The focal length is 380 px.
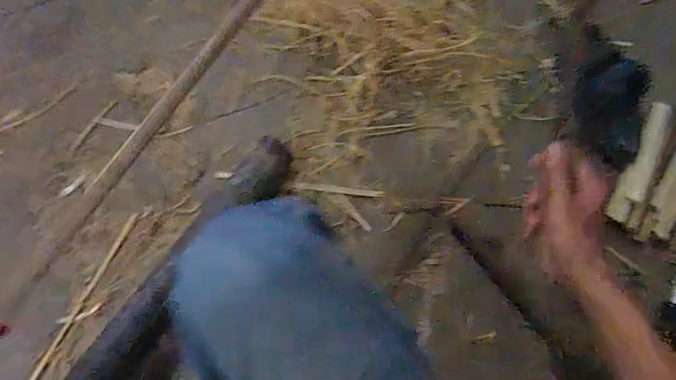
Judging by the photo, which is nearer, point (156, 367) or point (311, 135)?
point (156, 367)

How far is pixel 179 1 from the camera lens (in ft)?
2.534

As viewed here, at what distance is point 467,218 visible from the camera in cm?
63.1

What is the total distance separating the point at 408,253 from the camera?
62.7 centimetres

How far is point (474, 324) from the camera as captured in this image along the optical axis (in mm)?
580

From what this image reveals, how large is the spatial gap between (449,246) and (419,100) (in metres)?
0.261

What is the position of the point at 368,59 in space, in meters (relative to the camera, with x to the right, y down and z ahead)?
(0.053, -0.229, 0.674)

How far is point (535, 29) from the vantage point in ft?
2.159

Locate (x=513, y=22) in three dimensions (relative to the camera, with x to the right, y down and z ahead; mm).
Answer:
(306, -292, 669)

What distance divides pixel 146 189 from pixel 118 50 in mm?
300

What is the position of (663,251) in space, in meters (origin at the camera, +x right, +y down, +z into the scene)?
(0.525, 0.099, 0.620)

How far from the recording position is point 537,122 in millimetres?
657

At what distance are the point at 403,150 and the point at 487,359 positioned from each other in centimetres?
35.2

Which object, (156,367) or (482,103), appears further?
(482,103)

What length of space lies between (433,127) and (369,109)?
0.121 metres

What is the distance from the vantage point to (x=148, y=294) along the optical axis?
554mm

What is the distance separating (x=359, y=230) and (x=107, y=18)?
2.001 ft

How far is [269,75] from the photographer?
0.695 m

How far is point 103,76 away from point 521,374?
869mm

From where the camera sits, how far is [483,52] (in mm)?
693
